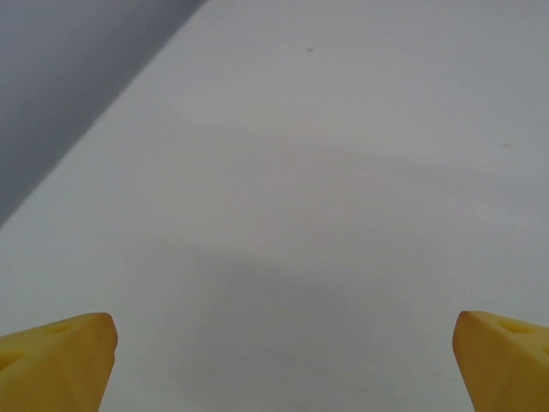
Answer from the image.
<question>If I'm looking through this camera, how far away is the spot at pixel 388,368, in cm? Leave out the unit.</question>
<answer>16.9</answer>
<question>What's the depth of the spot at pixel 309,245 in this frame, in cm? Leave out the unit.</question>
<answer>21.0</answer>
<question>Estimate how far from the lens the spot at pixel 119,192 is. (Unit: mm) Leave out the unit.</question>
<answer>240</answer>
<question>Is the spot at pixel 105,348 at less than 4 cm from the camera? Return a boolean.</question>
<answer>false</answer>
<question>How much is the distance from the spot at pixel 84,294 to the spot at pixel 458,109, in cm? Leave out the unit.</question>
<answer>30.7</answer>
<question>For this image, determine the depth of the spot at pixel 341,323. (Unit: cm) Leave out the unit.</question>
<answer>18.3</answer>
